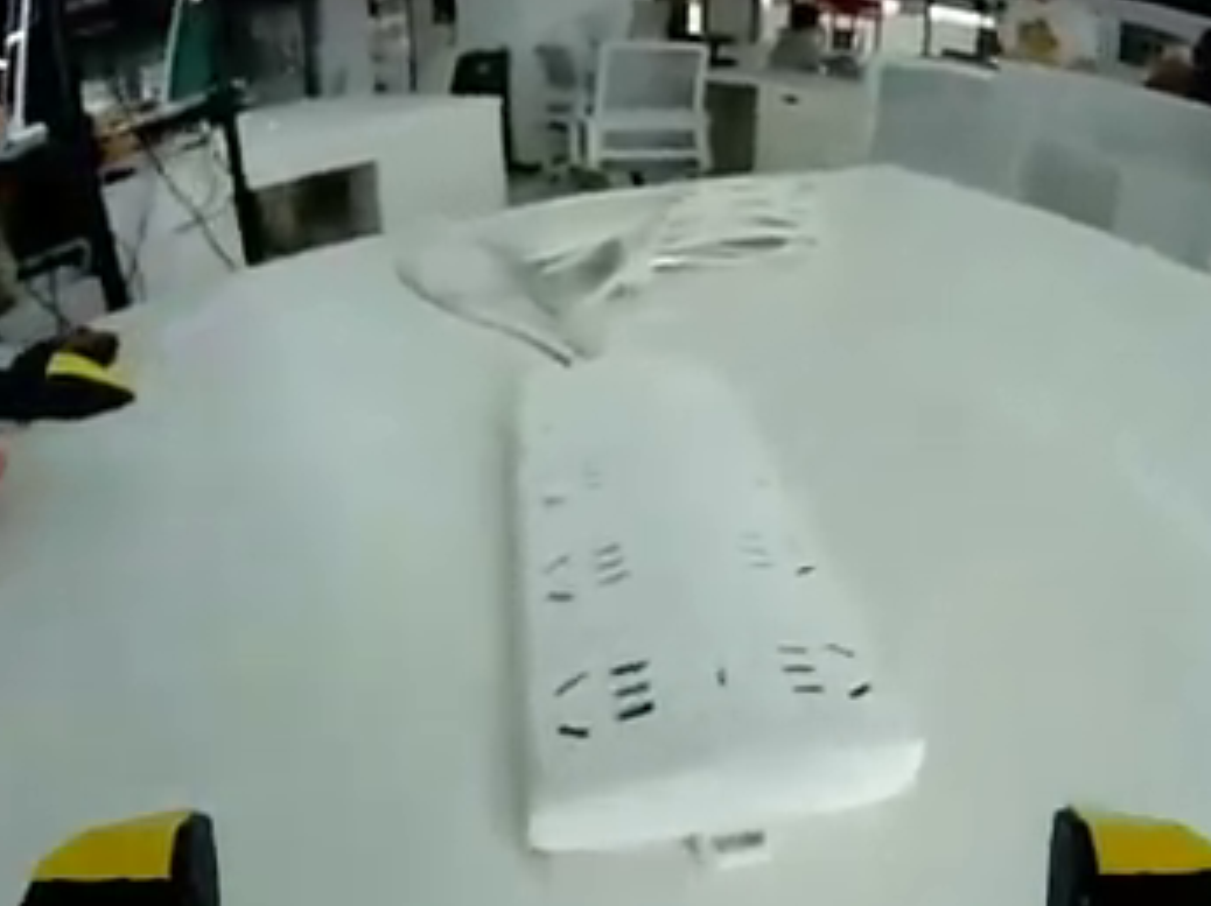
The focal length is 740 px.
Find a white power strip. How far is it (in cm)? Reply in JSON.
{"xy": [708, 701], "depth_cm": 16.2}
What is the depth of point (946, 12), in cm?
371.9
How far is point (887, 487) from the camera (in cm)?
28.7
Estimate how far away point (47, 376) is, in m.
0.269
